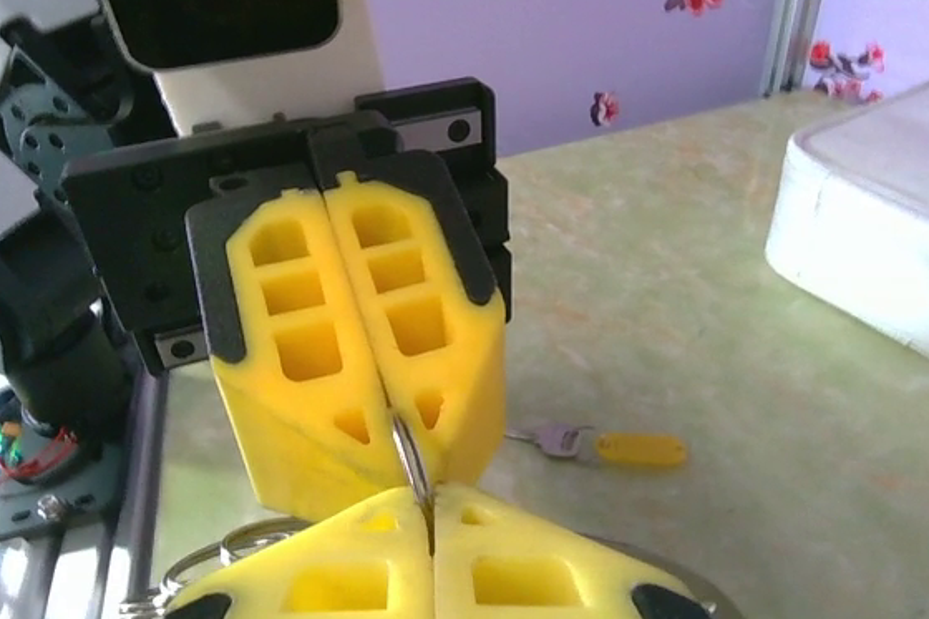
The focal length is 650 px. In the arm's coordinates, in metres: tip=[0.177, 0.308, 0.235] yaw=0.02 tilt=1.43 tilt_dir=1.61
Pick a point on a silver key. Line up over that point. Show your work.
Silver key: pixel (558, 438)
Where the gripper would land: below the picture
Offset right in the picture ≈ 0.058 m
Offset up in the picture ≈ 0.201 m
Picture right, in the arm's axes = (cos(yaw), sin(yaw)) = (cos(0.02), sin(0.02)) = (1.000, 0.020)
Picture up, in the arm's axes = (-sin(yaw), cos(yaw)) = (-0.020, 1.000)
Move = offset right * picture right + offset up * picture up = 0.058 * (1.000, 0.020) + 0.201 * (-0.020, 1.000) = (0.054, 0.202) m
Target = tip + move = (0.177, 0.308) + (0.054, 0.202) = (0.231, 0.510) m
Length of the move = sqrt(0.054^2 + 0.202^2) = 0.209 m
Lined up before moving (within 0.02 m)? 0.209 >= 0.02, so no
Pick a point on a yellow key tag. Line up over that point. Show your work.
Yellow key tag: pixel (617, 447)
Where the gripper would land: below the picture
Offset right in the picture ≈ 0.089 m
Offset up in the picture ≈ 0.190 m
Picture right, in the arm's axes = (cos(yaw), sin(yaw)) = (cos(0.02), sin(0.02)) = (1.000, 0.020)
Picture up, in the arm's axes = (-sin(yaw), cos(yaw)) = (-0.020, 1.000)
Move = offset right * picture right + offset up * picture up = 0.089 * (1.000, 0.020) + 0.190 * (-0.020, 1.000) = (0.085, 0.192) m
Target = tip + move = (0.177, 0.308) + (0.085, 0.192) = (0.262, 0.500) m
Length of the move = sqrt(0.085^2 + 0.192^2) = 0.210 m
Lined up before moving (within 0.02 m)? 0.210 >= 0.02, so no
